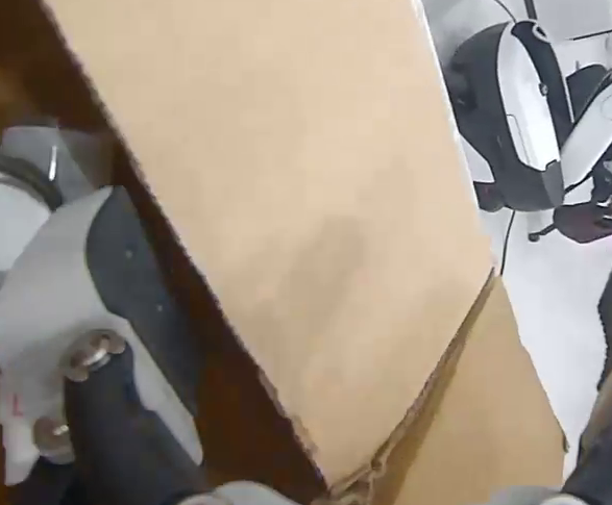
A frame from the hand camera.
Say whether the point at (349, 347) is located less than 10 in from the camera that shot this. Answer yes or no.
yes
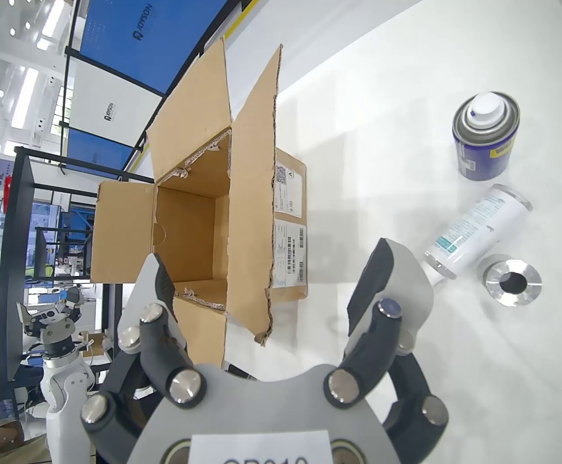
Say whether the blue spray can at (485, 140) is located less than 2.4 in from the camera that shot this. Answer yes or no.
no
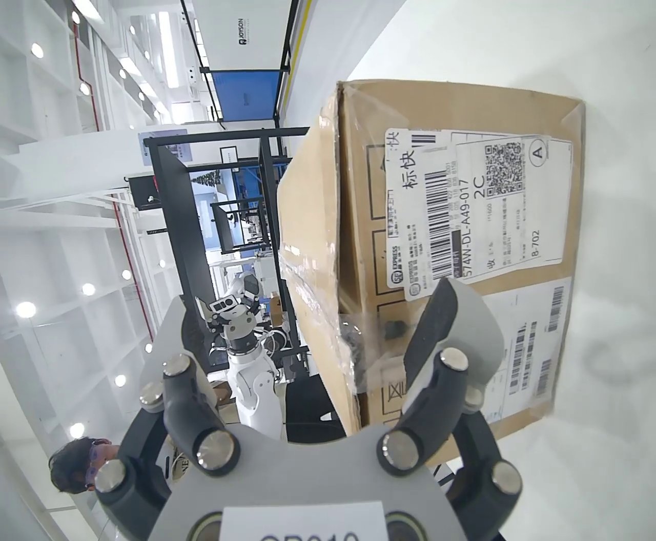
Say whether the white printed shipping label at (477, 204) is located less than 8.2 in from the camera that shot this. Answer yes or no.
yes
